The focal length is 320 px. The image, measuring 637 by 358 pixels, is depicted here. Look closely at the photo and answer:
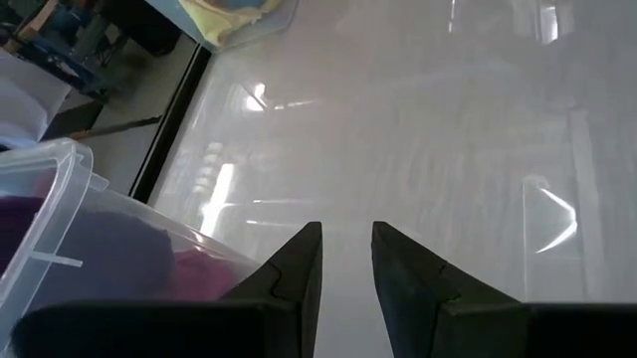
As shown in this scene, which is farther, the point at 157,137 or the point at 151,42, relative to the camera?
the point at 151,42

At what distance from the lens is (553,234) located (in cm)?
16.2

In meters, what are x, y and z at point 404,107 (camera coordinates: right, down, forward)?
(0.064, -0.057, 0.247)

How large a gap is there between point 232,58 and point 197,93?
0.068 m

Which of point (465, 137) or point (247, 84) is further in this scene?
point (247, 84)

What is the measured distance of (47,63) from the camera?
3035mm

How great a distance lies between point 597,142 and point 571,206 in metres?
0.039

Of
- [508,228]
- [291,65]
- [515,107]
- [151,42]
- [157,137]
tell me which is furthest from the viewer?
[151,42]

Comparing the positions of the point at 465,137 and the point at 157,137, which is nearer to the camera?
the point at 465,137

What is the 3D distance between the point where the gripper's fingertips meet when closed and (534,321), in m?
0.073

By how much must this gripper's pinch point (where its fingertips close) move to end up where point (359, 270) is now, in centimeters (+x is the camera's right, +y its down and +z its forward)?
(1.5, 3.8, 9.9)

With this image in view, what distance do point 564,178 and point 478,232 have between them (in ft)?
0.172

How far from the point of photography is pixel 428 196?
8.10 inches

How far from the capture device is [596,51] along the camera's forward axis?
191 mm

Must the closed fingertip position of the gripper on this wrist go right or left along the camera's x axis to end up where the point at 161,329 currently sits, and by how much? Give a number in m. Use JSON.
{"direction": "left", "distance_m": 0.027}

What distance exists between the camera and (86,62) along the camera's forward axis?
3.065 meters

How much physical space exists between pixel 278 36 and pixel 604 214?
1.185ft

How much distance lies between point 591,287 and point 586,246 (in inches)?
0.77

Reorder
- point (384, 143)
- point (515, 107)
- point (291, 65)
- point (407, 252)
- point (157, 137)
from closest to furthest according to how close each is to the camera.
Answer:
point (407, 252)
point (515, 107)
point (384, 143)
point (291, 65)
point (157, 137)

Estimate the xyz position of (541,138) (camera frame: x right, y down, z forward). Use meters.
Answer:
(0.128, -0.025, 0.185)

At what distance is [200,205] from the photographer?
0.326m

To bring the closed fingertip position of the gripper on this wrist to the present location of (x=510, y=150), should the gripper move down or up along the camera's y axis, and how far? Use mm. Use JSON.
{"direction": "up", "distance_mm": 38}

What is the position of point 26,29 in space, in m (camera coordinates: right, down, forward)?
(-2.490, -1.292, 2.707)

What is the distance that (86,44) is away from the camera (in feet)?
9.926

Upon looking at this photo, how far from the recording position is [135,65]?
3346mm

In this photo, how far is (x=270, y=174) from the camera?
0.293 metres

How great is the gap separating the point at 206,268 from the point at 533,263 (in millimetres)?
193
